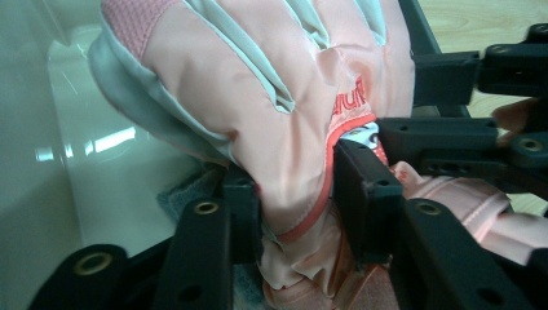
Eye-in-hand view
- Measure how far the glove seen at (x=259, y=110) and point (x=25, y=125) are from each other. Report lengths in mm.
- It comes to 125 mm.
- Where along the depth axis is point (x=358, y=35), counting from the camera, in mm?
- 87 mm or so.
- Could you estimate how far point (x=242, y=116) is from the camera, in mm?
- It's roughly 75 mm from the lens.
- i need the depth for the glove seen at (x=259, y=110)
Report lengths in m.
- Its depth is about 0.076 m.
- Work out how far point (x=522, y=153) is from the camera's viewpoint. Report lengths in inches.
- About 3.5 in from the camera.
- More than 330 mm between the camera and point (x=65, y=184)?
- no
